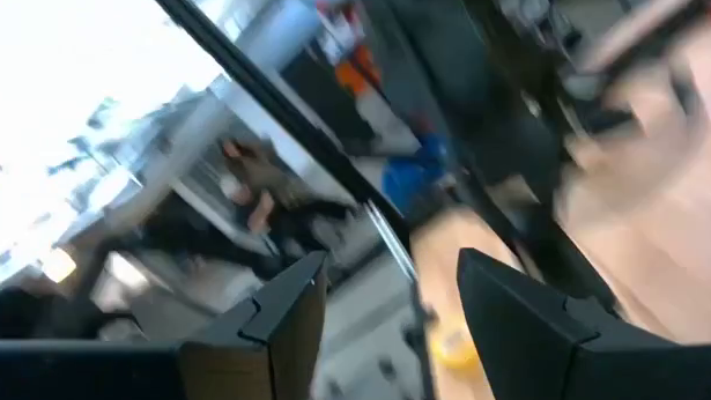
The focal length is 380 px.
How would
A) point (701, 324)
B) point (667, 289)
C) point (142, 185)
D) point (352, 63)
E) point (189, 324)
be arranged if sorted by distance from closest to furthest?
1. point (701, 324)
2. point (667, 289)
3. point (189, 324)
4. point (352, 63)
5. point (142, 185)

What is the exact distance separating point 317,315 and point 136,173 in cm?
543.0

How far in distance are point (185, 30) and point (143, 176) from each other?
480.2 cm

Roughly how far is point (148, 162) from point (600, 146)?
5.181 metres

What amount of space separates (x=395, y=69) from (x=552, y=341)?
208 mm

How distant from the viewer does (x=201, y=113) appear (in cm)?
481.3

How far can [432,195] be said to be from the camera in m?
0.789

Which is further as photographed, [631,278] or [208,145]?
[208,145]

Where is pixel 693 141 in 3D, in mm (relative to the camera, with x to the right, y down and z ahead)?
(395, -68, 434)

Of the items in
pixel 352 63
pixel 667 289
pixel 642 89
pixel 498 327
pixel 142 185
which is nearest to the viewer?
pixel 498 327

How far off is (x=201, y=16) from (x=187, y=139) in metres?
4.629

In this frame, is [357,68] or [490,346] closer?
[490,346]

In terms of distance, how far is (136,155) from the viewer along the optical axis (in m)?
4.710

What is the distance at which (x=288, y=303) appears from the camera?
70mm

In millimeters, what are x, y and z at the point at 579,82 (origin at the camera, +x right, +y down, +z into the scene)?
(401, -210, 664)

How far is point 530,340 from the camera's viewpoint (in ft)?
0.228

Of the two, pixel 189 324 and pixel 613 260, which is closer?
pixel 613 260

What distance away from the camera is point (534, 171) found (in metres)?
0.248

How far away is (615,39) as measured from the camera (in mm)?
735

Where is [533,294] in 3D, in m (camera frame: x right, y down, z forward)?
(0.036, 0.019, 0.075)

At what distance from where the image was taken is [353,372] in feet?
6.588

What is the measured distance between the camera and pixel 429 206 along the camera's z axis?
0.776 m

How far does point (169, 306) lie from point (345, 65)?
2.004 metres
